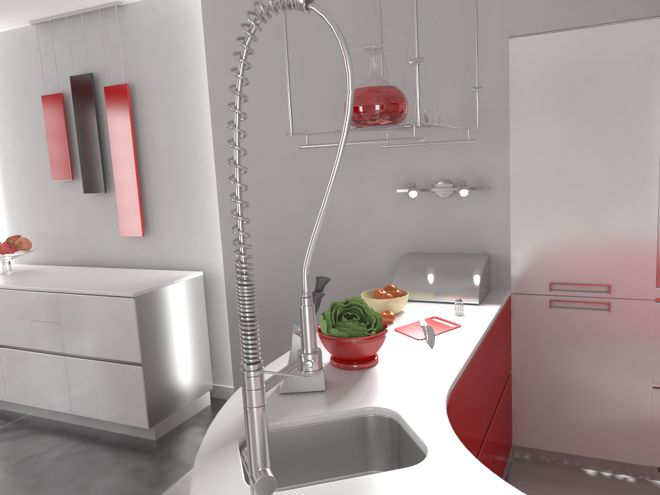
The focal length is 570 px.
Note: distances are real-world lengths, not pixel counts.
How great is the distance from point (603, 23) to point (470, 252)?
1.13 m

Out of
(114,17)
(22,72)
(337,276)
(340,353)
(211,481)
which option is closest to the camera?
(211,481)

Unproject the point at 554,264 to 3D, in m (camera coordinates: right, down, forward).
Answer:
(1.03, 0.08, 2.62)

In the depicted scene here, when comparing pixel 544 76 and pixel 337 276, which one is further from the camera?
pixel 337 276

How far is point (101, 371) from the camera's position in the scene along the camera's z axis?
3.32m

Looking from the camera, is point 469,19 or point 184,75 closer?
point 469,19

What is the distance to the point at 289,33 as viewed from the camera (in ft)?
9.81

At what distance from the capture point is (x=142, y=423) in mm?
3242

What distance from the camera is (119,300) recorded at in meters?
3.16

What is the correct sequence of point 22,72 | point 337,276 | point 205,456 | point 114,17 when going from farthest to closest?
point 22,72
point 114,17
point 337,276
point 205,456

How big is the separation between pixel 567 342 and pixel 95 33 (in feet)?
11.3

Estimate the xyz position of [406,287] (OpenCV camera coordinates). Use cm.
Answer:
(35, 18, 262)

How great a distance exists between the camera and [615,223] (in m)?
2.48

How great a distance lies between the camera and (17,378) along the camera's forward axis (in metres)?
3.65

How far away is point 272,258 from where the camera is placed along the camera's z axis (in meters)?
3.25

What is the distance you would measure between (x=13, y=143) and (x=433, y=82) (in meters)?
3.29

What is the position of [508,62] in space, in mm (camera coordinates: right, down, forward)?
(799, -831, 2562)

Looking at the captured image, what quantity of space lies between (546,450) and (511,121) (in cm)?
158

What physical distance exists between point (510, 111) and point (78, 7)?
2829mm

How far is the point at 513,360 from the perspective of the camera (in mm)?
2765

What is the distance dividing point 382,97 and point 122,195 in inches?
102

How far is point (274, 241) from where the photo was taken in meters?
3.23

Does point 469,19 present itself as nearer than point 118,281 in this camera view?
Yes
